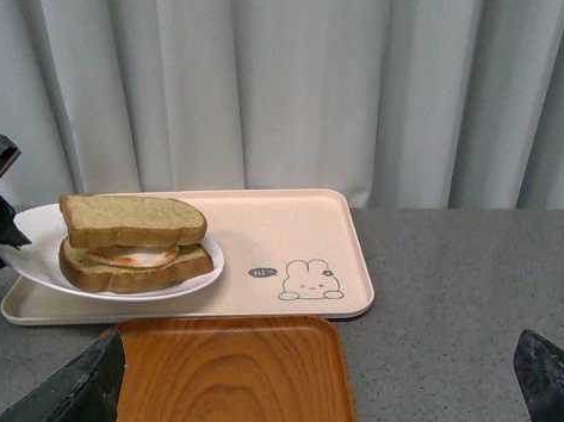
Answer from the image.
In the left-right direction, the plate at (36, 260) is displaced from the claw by 0.236 m left.
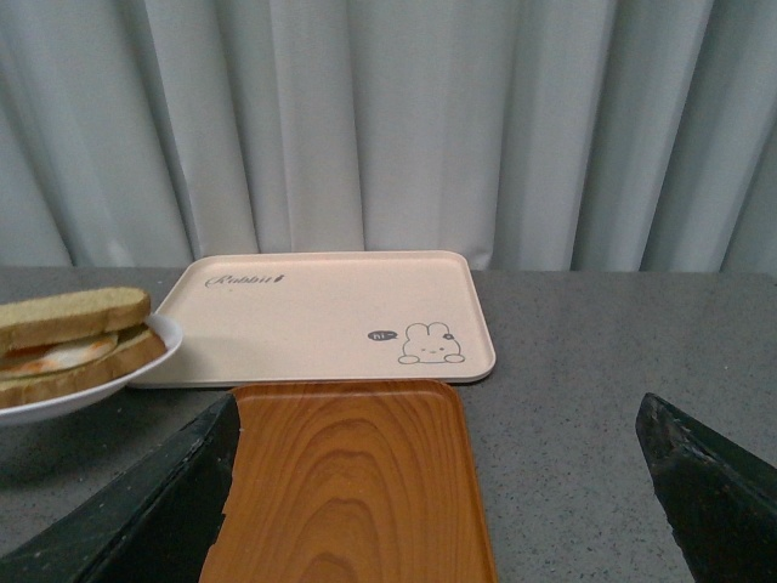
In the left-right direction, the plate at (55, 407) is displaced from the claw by 0.247 m left.
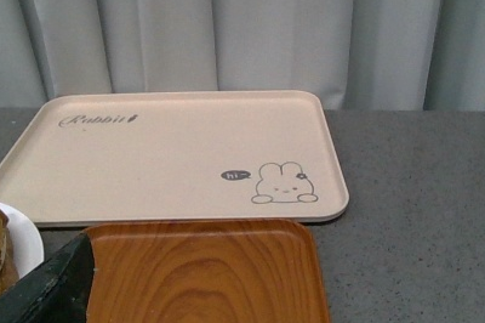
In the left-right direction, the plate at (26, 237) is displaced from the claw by 0.196 m left.
